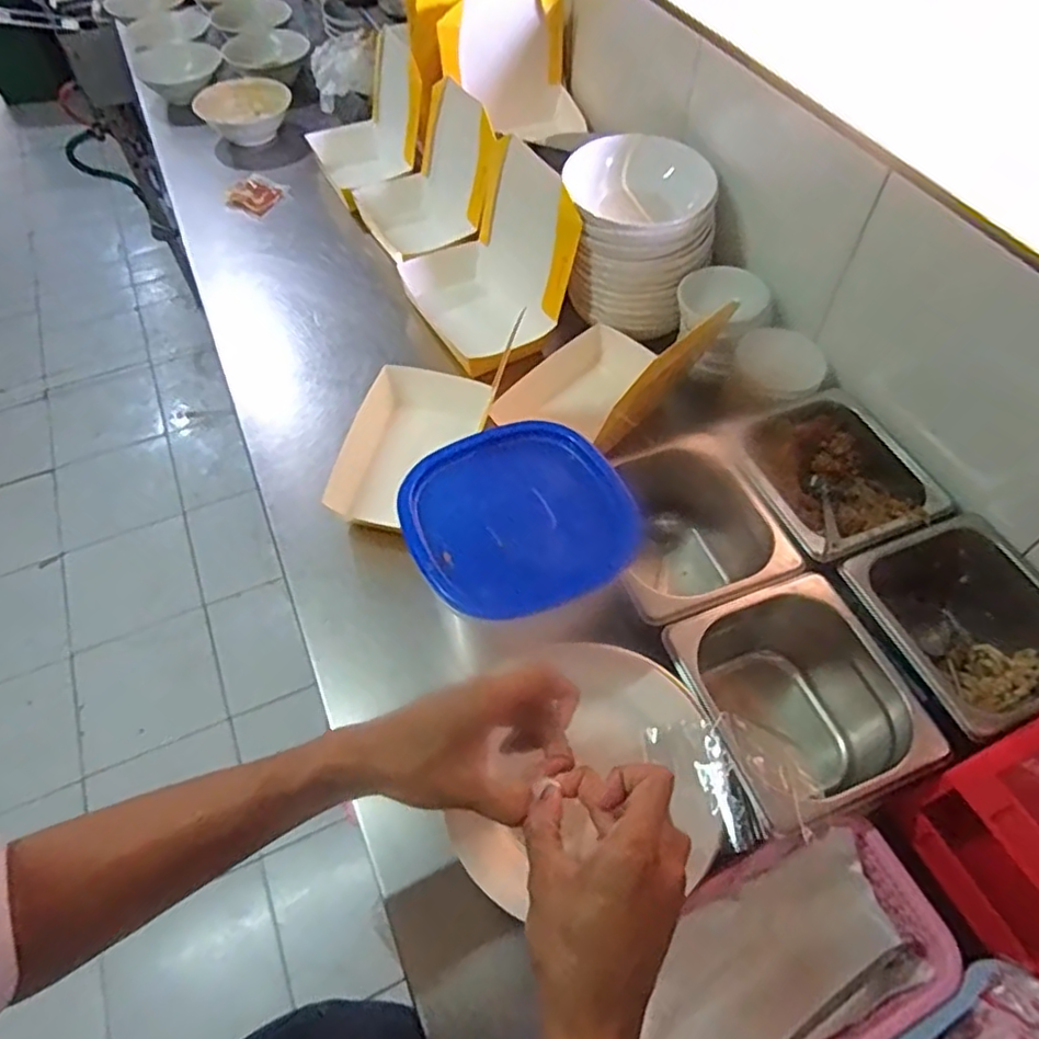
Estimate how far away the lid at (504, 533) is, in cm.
52.8
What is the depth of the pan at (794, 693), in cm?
57.8
